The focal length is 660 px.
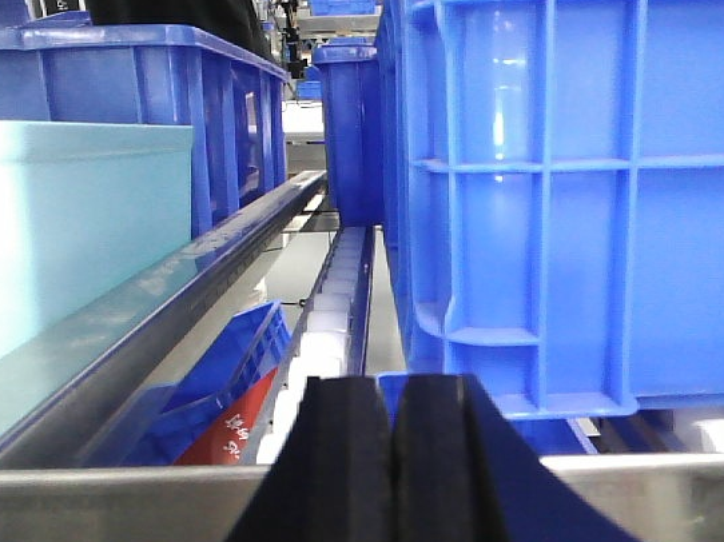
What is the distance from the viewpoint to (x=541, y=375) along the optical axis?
237mm

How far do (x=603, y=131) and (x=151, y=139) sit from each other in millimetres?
323

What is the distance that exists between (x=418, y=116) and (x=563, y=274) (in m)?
0.076

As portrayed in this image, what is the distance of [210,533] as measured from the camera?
0.623 ft

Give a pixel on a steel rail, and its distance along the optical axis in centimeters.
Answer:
(95, 522), 18.8 centimeters

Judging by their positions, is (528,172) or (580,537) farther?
(528,172)

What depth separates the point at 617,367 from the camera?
0.769ft

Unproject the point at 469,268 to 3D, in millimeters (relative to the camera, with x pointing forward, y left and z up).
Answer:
(231, -38, 1)

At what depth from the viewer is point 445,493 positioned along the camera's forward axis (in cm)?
8.1

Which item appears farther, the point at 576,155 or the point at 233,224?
the point at 233,224

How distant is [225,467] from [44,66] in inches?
15.97

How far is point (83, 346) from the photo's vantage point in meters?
0.280

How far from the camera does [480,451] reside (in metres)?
0.087

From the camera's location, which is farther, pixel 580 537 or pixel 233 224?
pixel 233 224

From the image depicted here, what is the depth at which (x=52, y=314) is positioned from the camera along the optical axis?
1.028 feet

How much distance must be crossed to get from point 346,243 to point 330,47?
196mm

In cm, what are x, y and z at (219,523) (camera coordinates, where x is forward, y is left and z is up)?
(19.0, 3.9, -7.0)

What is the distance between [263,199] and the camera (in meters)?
0.670
